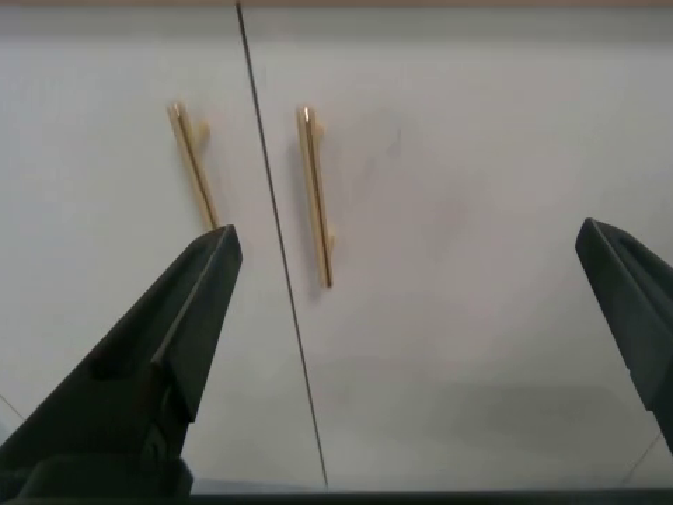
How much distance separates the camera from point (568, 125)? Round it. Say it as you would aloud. ten inches
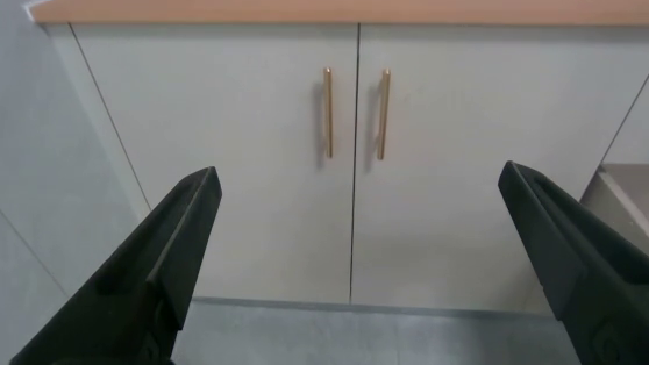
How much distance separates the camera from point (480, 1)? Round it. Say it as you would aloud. twenty inches
